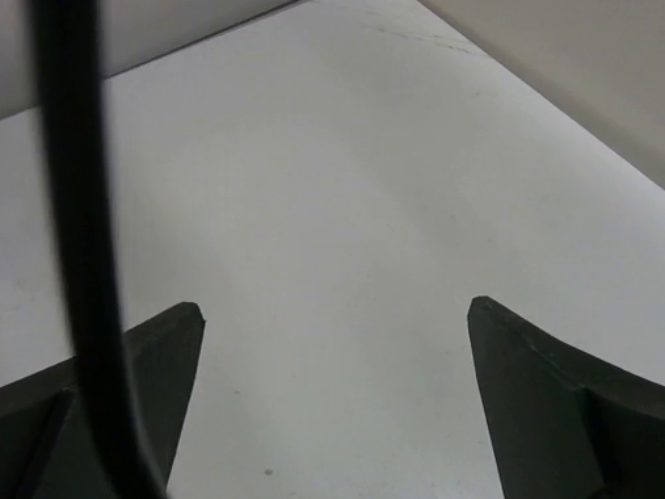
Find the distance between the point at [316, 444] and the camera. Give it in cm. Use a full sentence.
Along the camera's viewing axis, the point at [316, 444] is 41.1 cm out.
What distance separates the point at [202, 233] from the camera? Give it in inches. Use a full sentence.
The point at [202, 233] lies at roughly 20.8 in from the camera.
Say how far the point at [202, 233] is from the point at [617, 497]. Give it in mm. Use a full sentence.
Taking depth into account, the point at [202, 233] and the point at [617, 497] are 496 mm apart.
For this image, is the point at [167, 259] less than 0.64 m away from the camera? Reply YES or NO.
YES
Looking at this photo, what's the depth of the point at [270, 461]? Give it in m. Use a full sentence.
The distance between the lens and the point at [270, 461] is 0.405 m.
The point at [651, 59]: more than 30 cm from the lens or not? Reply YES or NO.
YES
